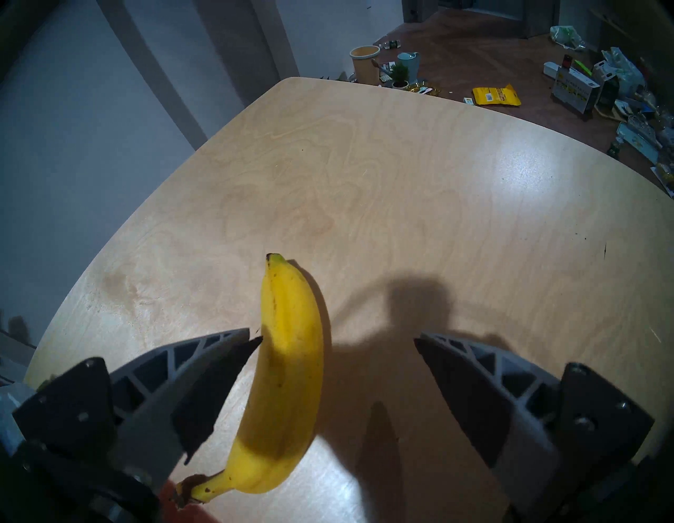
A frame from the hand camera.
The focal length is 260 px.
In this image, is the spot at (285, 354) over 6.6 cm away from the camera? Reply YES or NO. YES
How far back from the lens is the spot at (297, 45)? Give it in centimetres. The spot at (297, 45) sits about 130.4 cm away.
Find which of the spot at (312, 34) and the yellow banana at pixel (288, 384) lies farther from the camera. The spot at (312, 34), by depth.
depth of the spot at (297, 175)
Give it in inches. Around 9.1 in.
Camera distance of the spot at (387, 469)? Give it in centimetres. Somewhere near 11.6 cm.
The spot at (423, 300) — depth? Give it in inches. I'd say 6.1 in.
